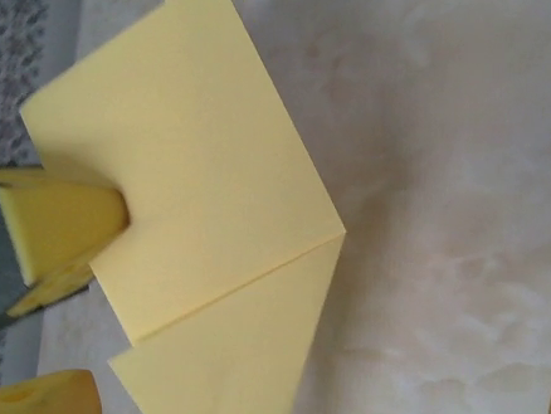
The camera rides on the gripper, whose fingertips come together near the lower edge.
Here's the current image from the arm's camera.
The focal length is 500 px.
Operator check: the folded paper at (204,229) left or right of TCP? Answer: left
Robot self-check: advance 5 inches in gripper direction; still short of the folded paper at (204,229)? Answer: no
